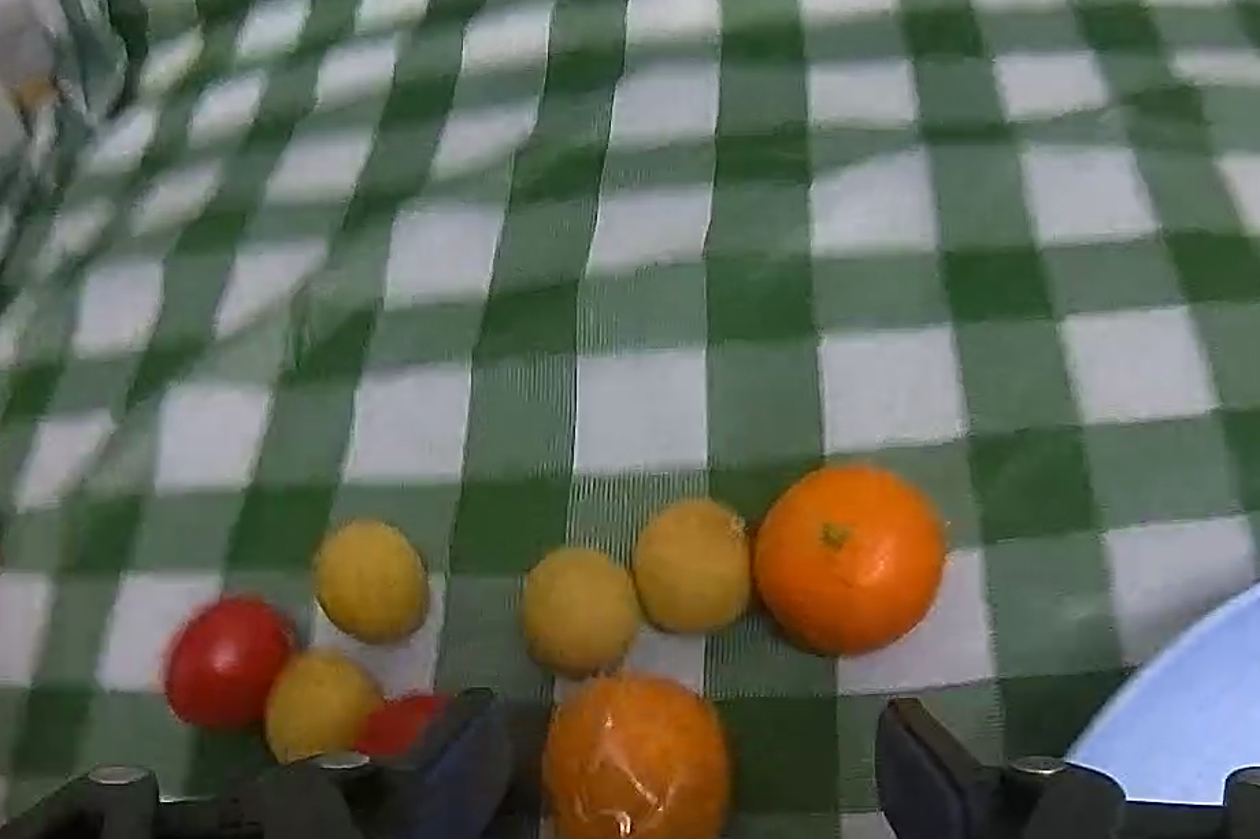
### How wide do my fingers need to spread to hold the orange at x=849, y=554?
About 3.9 centimetres.

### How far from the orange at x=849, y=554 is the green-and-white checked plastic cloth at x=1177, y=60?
About 21.5 centimetres.

